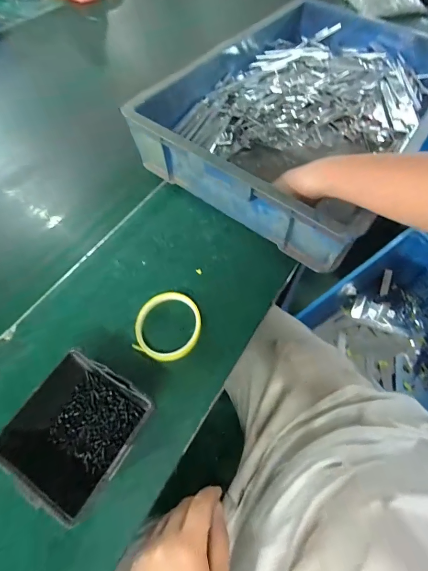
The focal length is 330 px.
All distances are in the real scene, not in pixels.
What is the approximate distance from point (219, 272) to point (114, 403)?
0.720 ft

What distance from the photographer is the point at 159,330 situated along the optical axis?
0.462 meters

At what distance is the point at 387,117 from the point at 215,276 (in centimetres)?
47.4

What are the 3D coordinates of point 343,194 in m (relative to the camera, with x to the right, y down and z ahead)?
(0.182, -0.129, 0.427)

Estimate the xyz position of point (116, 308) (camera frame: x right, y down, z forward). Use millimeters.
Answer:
(-137, 27, 493)

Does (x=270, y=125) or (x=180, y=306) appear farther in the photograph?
(x=270, y=125)

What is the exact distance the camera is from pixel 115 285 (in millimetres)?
509

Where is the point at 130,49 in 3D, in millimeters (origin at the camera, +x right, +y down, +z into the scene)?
(-304, -865, 1087)

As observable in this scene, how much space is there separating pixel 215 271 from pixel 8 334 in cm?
29.4

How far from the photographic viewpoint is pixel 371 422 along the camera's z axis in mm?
472

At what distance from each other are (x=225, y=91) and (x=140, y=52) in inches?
30.36

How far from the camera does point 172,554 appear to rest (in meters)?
0.333

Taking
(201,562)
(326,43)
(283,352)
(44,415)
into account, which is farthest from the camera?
(326,43)

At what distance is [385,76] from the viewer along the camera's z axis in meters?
0.622

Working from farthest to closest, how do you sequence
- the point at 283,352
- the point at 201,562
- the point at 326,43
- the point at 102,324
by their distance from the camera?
the point at 326,43 → the point at 283,352 → the point at 102,324 → the point at 201,562

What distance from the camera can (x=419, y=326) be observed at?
1159mm

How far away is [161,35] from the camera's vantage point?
1.124 m

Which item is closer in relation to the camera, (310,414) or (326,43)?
(310,414)

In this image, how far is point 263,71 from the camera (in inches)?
24.42

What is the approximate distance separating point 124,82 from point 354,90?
0.881 m

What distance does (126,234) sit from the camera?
549mm

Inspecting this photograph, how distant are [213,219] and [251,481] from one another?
38.5cm

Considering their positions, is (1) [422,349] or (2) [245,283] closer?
(2) [245,283]
